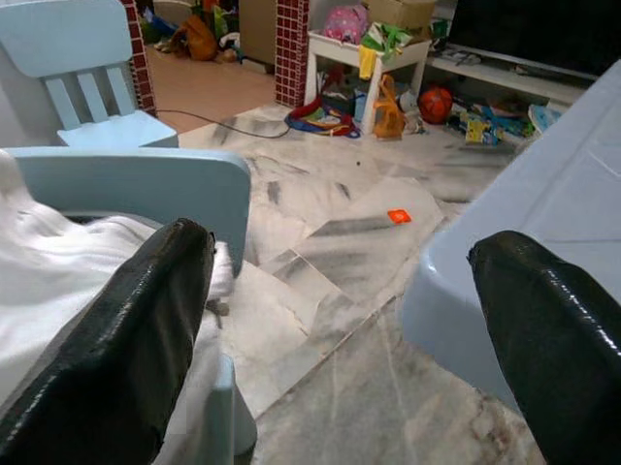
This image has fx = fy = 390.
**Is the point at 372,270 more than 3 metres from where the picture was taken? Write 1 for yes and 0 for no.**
0

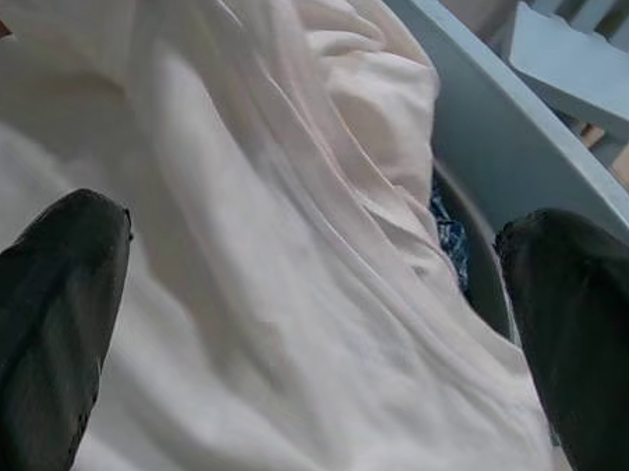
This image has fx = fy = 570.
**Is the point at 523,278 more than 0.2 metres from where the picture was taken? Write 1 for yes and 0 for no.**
0

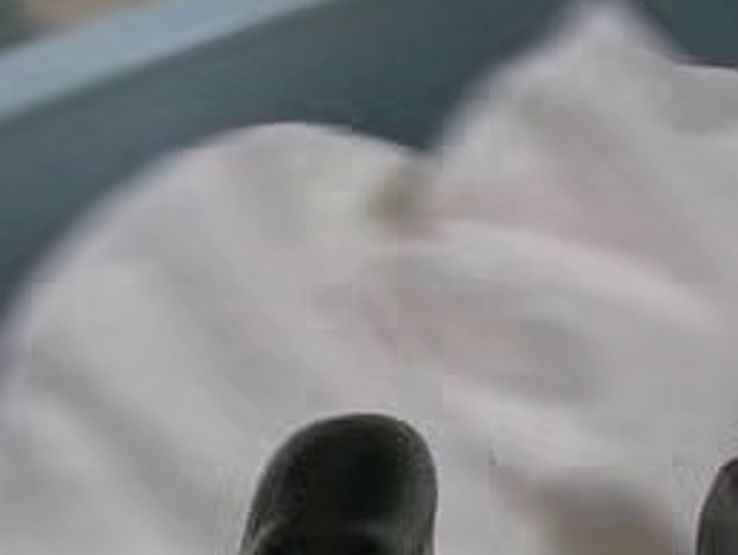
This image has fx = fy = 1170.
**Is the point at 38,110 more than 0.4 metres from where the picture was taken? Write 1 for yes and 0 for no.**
0

